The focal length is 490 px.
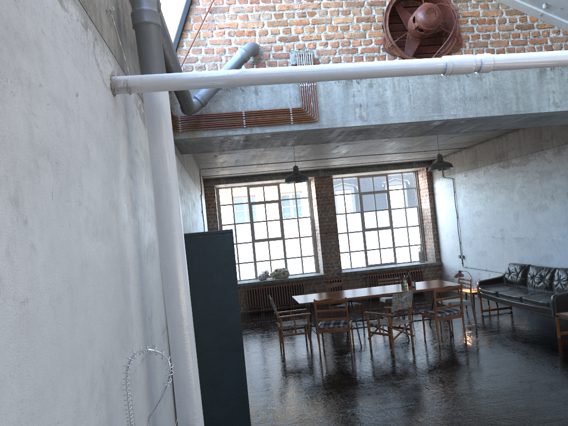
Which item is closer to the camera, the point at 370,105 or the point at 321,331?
the point at 370,105

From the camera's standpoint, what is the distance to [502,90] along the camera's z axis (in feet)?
20.7

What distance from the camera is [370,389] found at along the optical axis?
6.58 metres

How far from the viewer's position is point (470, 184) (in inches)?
497

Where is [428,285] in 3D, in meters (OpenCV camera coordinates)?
(2.78, 1.40, 9.46)

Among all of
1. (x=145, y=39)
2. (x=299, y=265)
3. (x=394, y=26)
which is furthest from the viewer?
(x=299, y=265)

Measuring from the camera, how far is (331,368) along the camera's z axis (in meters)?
7.70

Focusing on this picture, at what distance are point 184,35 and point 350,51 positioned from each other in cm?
206

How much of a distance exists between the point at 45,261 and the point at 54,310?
0.16 meters

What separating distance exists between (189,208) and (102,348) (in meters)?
5.74

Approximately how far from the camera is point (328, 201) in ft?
47.6

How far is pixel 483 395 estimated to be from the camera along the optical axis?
19.5 ft

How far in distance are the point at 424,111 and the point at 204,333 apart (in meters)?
3.77

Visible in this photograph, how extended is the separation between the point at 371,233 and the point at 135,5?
13145 millimetres

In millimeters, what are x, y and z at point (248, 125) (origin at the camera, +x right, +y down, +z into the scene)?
(-424, -1058, 5922)

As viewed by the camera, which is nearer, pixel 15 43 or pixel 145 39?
pixel 15 43

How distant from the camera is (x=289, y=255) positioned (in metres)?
15.1

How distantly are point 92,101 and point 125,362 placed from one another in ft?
4.05

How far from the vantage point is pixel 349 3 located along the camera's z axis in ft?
20.5

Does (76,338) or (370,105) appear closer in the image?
(76,338)

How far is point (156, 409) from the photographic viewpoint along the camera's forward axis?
3.09 meters

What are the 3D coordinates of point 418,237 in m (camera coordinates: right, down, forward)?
(4.26, 0.78, 15.57)

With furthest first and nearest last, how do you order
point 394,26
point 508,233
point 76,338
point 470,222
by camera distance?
point 470,222, point 508,233, point 394,26, point 76,338
